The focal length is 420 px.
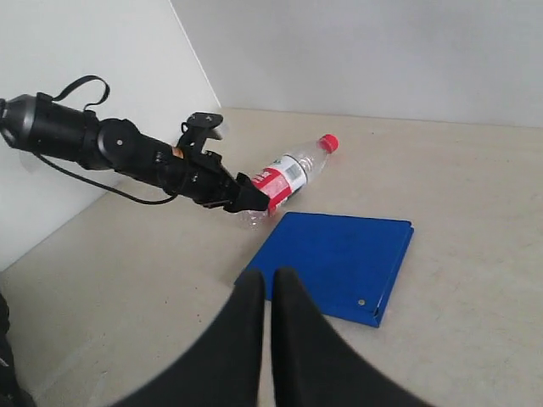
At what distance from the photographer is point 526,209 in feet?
1.643

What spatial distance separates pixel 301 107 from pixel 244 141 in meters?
0.146

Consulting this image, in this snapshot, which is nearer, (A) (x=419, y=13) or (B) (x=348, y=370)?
(B) (x=348, y=370)

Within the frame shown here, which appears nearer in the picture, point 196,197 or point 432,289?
point 432,289

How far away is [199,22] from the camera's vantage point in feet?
3.146

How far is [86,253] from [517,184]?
71.7 cm

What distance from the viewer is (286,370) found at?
7.2 centimetres

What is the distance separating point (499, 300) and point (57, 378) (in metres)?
0.547

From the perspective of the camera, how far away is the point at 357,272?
1.611 feet

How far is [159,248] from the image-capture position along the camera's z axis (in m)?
0.714

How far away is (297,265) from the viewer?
536 millimetres

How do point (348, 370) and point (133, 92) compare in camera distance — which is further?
point (133, 92)

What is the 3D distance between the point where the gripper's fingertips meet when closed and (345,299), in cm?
36.7

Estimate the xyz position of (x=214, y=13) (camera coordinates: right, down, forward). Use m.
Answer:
(-0.119, -0.371, 0.903)

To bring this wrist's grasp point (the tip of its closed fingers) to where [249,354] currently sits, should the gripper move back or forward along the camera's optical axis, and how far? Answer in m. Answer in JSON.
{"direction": "back", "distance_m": 0.046}

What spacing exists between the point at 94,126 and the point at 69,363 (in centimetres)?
33.7

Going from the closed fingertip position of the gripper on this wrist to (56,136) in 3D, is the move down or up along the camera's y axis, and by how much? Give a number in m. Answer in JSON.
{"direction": "up", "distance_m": 0.082}

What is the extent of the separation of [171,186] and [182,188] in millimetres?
15

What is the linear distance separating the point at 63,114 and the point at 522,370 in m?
0.498

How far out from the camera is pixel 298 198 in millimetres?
684

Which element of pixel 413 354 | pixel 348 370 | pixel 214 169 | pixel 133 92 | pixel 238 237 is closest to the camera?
pixel 348 370

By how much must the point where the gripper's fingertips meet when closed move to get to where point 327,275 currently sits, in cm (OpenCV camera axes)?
(6.9, 7.7, 38.4)

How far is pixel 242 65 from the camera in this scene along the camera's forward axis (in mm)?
961

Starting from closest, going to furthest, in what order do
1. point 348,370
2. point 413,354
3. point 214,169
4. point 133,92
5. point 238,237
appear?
1. point 348,370
2. point 413,354
3. point 214,169
4. point 238,237
5. point 133,92

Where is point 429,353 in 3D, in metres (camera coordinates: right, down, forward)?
(0.153, 0.161, 0.405)

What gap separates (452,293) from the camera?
0.446m

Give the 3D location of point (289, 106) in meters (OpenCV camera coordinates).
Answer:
(0.045, -0.180, 0.946)
